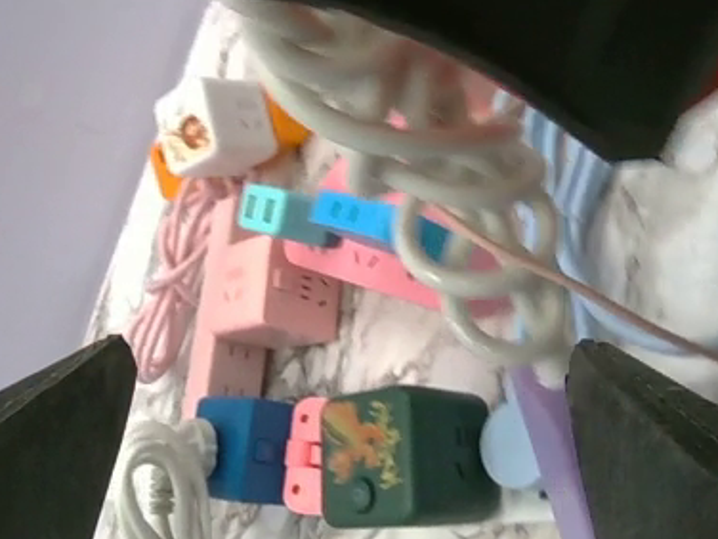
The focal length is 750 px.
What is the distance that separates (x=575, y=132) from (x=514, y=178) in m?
0.04

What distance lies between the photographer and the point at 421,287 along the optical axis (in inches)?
14.66

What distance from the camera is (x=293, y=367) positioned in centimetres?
50.9

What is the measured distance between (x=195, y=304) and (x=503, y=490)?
335 mm

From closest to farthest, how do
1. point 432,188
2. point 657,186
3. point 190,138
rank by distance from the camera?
point 432,188, point 657,186, point 190,138

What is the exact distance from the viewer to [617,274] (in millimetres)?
352

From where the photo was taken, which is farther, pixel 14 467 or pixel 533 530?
pixel 533 530

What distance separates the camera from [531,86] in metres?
0.12

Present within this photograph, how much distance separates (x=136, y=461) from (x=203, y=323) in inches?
5.42

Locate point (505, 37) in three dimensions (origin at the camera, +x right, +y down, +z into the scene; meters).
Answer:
(0.022, -0.036, 0.113)

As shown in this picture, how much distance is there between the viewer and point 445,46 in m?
0.11

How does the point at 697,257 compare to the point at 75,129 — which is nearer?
the point at 697,257

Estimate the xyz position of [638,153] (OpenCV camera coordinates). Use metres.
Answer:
(0.054, -0.022, 0.142)

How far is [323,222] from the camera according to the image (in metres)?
0.34

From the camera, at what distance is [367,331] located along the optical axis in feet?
1.52

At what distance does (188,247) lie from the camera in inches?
22.26

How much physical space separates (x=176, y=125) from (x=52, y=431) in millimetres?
427

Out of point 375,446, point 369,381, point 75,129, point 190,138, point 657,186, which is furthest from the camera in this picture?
point 75,129

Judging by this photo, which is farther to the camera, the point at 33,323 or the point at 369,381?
the point at 33,323

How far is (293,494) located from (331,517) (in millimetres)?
109

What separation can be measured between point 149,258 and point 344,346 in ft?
0.95

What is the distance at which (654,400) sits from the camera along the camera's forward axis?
0.10 meters

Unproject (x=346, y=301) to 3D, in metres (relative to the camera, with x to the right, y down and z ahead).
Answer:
(-0.008, 0.020, 0.486)
